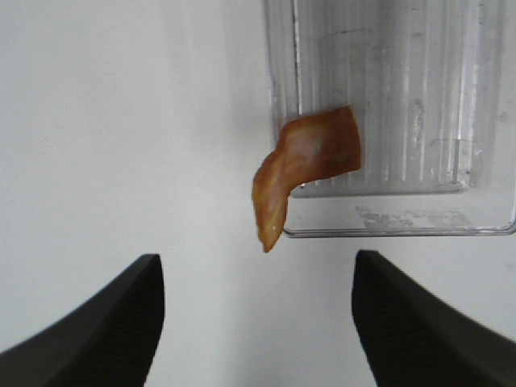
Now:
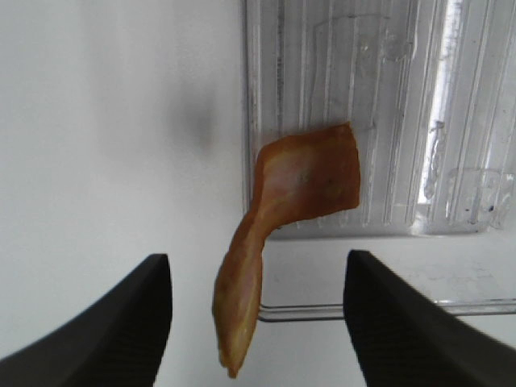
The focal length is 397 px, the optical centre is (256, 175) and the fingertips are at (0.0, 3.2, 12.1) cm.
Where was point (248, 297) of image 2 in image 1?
[276, 205]
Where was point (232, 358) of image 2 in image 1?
[265, 235]
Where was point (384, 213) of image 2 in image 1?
[381, 175]
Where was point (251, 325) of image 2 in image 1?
[279, 227]
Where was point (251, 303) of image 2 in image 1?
[278, 211]
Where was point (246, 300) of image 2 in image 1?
[274, 205]
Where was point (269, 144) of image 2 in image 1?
[291, 122]
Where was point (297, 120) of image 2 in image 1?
[311, 106]
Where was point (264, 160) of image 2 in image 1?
[287, 131]
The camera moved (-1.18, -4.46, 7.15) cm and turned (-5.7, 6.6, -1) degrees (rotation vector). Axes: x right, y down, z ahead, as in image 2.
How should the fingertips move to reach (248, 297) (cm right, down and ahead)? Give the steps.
Match in image 1: (276, 205)
Lens distortion: small
With the camera's turn undone = (276, 205) rotated by (5.7, -6.6, 1) degrees = (230, 165)
Shift in y = 165 - 297 = -132 px
Pixels from centre = 165 - 175 = -10 px
Depth = (focal length * move down - pixels from centre * move ahead) / shift = (397 * (-4.46) - (-10) * 7.15) / (-132) = (-1770.62 - (-71.5)) / (-132) = -1699.12 / (-132) = 12.9 cm
Right of the camera = (x - centre x) * depth / focal length = (248 - 256) * 12.9 / 397 = -0.3 cm
Down from the camera = (y - centre y) * depth / focal length = (297 - 175) * 12.9 / 397 = 4.0 cm
From the fingertips = (right, down, depth) - fingertips = (-0.3, 4.0, 12.9) - (0.0, 3.2, 12.1) = (-0.3, 0.8, 0.8) cm
Would closing now pinch that exact spot? maybe
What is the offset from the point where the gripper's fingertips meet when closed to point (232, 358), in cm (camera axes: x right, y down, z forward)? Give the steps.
Match in image 1: (265, 235)
Lens distortion: small
With the camera's turn undone = (265, 235) rotated by (5.7, -6.6, 1) degrees = (219, 195)
Shift in y = 195 - 358 = -163 px
Pixels from centre = 195 - 175 = 20 px
Depth = (focal length * move down - pixels from centre * move ahead) / shift = (397 * (-4.46) - 20 * 7.15) / (-163) = (-1770.62 - 143) / (-163) = -1913.62 / (-163) = 11.7 cm
Right of the camera = (x - centre x) * depth / focal length = (232 - 256) * 11.7 / 397 = -0.7 cm
Down from the camera = (y - centre y) * depth / focal length = (358 - 175) * 11.7 / 397 = 5.4 cm
From the fingertips = (right, down, depth) - fingertips = (-0.7, 5.4, 11.7) - (0.0, 3.2, 12.1) = (-0.7, 2.2, -0.4) cm
Would closing now pinch that exact spot? no
